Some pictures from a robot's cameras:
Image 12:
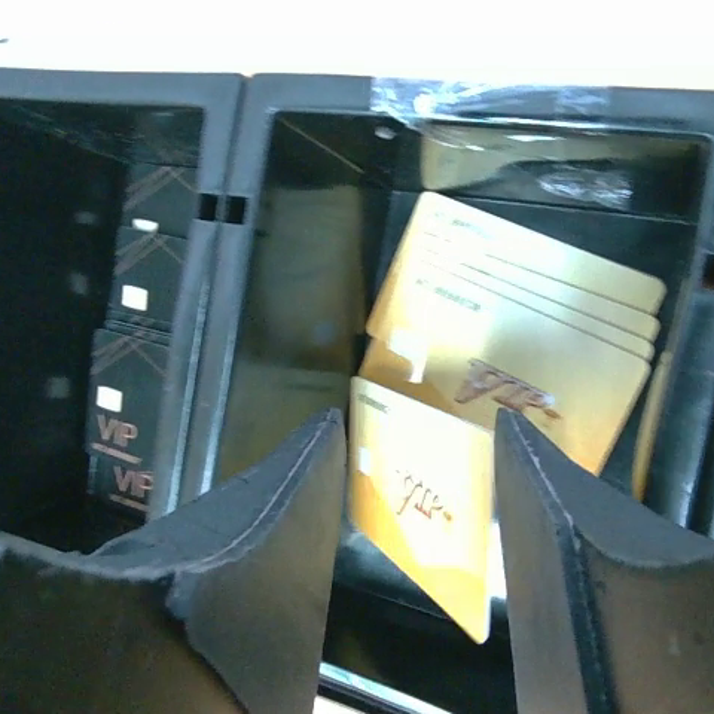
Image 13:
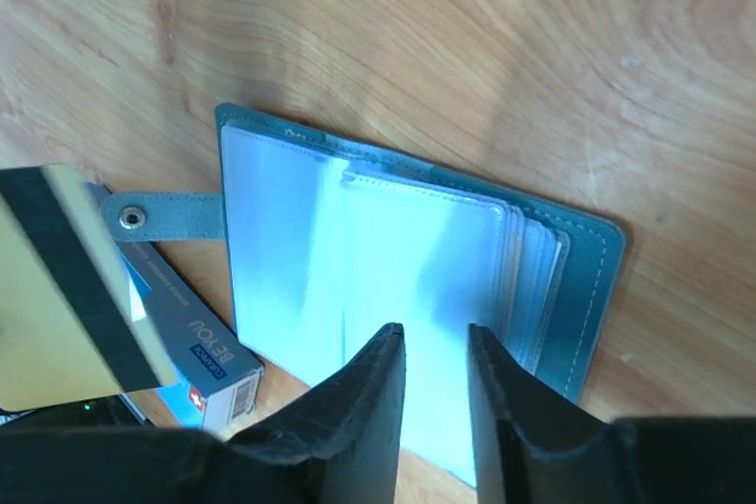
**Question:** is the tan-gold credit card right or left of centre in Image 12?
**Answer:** right

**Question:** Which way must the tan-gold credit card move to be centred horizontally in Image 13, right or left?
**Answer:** right

